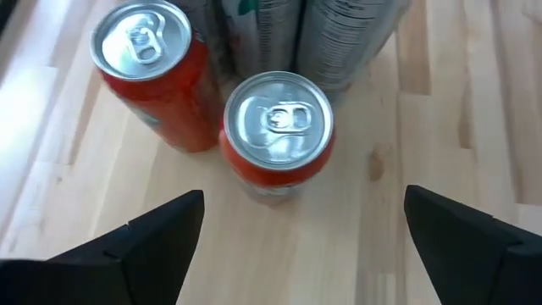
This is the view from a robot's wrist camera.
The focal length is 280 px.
### What's the distance from my viewpoint to the surface at (25, 101)? Tell me briefly.
Close to 31.8 centimetres.

### What depth does the camera see the surface at (235, 151) at? Answer in a sentence.
I'd say 13.8 centimetres.

### The surface at (479, 162) further away than the surface at (441, 35)?
No.

### Taking depth into account, what's the distance between the surface at (102, 51) and the surface at (25, 101)? Answer in a sentence.
They're about 25.7 centimetres apart.

### I'd like to know which is nearer the camera: the surface at (102, 51) or the surface at (520, 108). Tell me briefly.
Going with the surface at (102, 51).

### What is the distance between the camera and the surface at (425, 175)? Answer in a sentence.
I'd say 30.6 centimetres.

